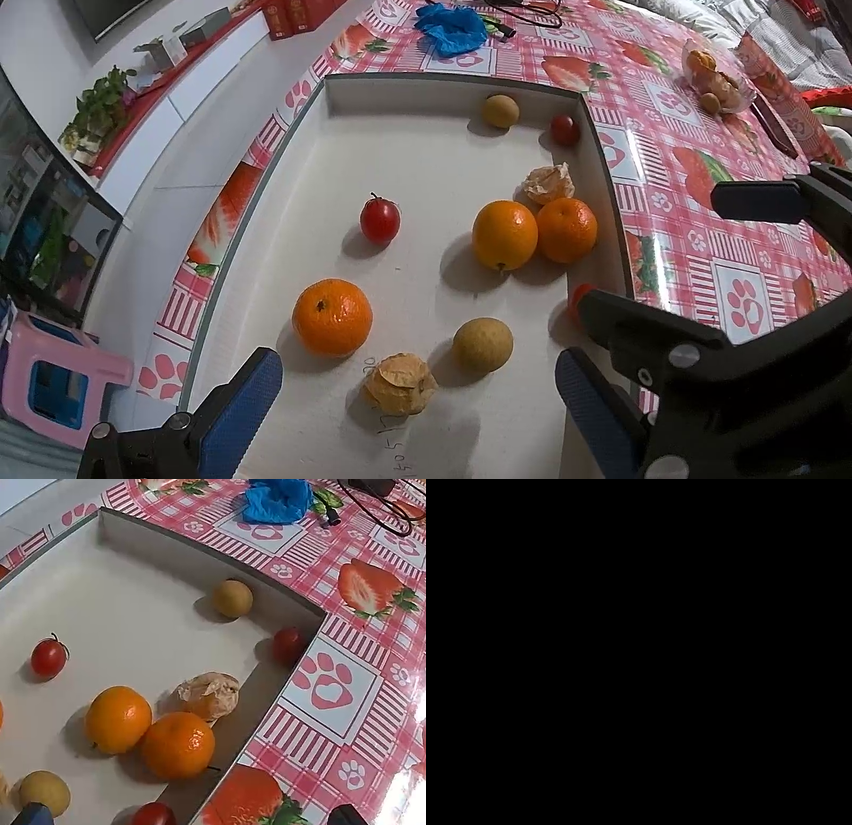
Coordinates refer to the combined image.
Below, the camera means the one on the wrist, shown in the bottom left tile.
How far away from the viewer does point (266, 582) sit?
about 22.2 cm
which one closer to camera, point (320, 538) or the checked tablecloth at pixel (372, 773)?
the checked tablecloth at pixel (372, 773)
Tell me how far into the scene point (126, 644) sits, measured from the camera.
about 22.0 cm
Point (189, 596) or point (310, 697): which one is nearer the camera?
point (310, 697)
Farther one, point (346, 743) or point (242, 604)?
point (242, 604)
